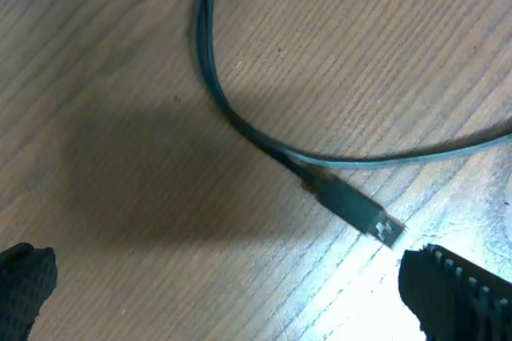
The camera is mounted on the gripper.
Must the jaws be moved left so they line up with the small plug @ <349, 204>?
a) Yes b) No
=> b
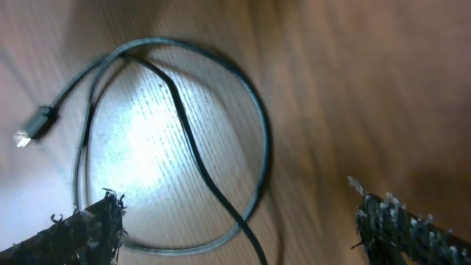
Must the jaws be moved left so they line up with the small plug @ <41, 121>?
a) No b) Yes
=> b
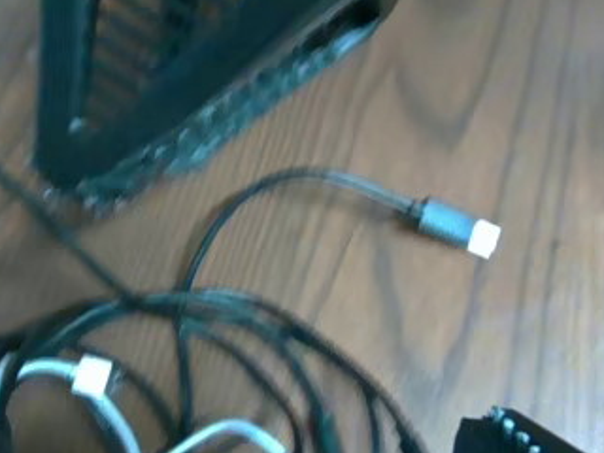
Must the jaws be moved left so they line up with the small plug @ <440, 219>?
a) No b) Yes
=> a
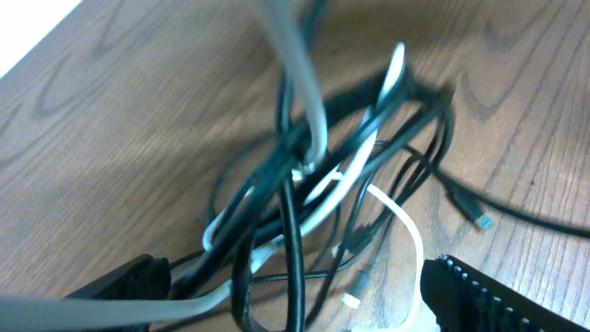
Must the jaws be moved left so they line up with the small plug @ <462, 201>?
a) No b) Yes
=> a
